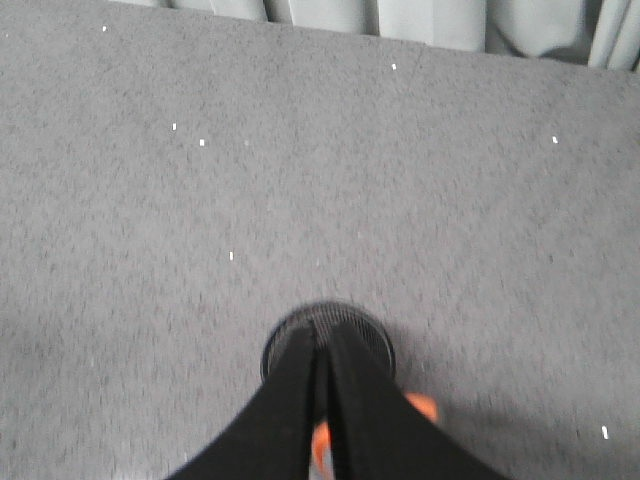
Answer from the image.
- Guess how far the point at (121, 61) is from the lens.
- 661 mm
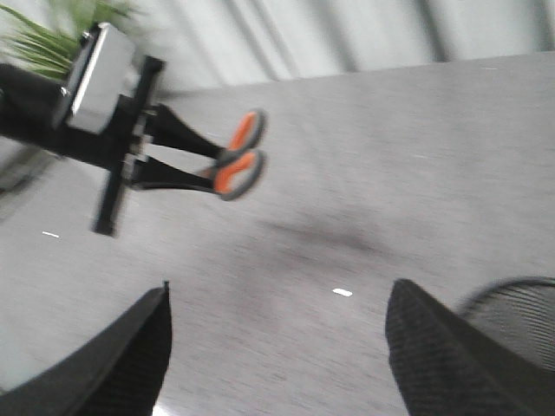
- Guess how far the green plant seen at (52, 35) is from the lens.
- 915 mm
